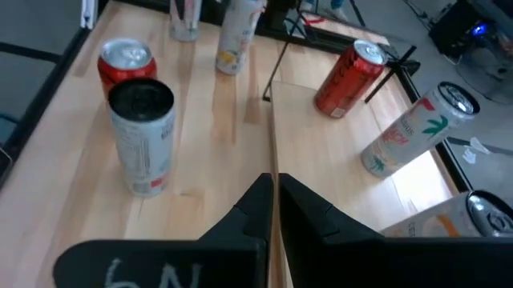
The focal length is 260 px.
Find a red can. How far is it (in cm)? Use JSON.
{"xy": [357, 70], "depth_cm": 37.1}
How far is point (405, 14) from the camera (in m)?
3.45
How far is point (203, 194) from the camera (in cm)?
35.8
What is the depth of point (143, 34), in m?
0.52
